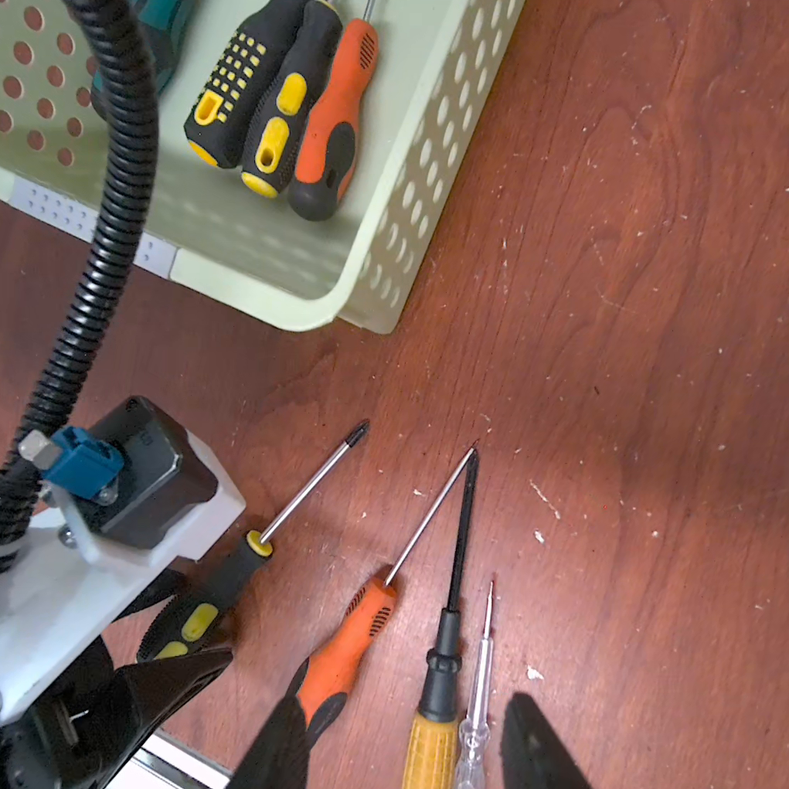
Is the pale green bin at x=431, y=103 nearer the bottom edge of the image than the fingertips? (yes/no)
no

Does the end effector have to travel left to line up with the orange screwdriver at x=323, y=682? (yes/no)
yes

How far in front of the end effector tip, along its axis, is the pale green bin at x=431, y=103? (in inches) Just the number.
5

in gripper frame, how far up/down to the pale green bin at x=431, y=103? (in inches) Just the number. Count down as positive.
-4

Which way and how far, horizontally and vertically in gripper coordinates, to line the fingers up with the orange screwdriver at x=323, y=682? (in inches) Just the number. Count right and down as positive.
-1, 4

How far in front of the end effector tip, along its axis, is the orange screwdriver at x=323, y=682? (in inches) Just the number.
4

